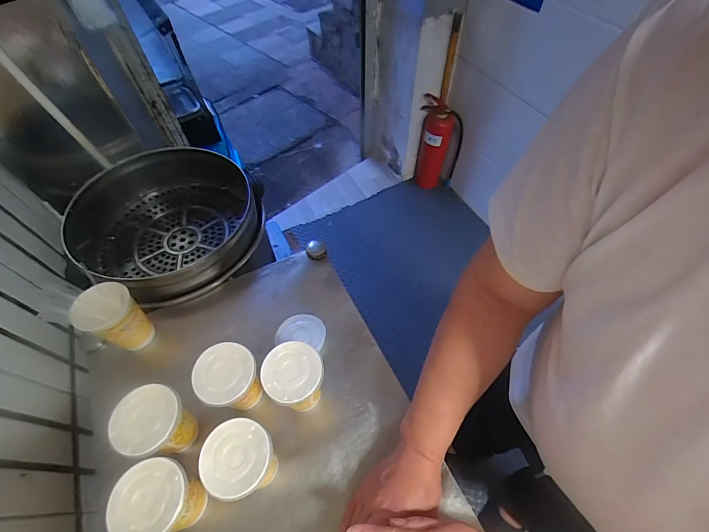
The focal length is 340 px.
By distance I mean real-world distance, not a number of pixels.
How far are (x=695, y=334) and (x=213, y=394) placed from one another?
44.5 cm

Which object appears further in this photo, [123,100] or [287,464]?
[123,100]

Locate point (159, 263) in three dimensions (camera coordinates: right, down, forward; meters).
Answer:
(-0.393, -0.005, 0.692)

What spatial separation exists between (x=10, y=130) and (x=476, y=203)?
5.764ft

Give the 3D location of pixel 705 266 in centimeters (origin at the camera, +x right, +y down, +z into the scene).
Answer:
(18.3, 0.0, 17.9)

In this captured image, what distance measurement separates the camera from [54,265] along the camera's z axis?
0.644 meters

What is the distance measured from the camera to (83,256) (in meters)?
0.664

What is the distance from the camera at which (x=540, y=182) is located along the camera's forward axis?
0.867 ft

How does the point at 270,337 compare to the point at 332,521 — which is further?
the point at 270,337

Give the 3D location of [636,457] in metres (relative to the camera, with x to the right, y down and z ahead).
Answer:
(0.201, 0.137, 0.244)

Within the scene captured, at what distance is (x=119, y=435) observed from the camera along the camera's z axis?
1.298 feet

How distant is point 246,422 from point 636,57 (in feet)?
1.510

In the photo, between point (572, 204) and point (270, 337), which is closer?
point (572, 204)

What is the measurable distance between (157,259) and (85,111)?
302 mm

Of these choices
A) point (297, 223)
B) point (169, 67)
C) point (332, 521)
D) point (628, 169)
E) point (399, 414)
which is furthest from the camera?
point (297, 223)

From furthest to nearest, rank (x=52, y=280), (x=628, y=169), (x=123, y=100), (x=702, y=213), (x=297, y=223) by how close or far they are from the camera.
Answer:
1. (x=297, y=223)
2. (x=123, y=100)
3. (x=52, y=280)
4. (x=628, y=169)
5. (x=702, y=213)

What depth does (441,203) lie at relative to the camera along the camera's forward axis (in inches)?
71.49

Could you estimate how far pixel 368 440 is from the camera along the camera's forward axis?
0.480 meters

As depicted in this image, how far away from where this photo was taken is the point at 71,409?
0.540 m

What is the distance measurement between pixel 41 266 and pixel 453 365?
0.710 meters

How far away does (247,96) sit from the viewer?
89.34 inches

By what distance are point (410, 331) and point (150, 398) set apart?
1.105 m

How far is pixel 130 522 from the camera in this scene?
1.149 ft
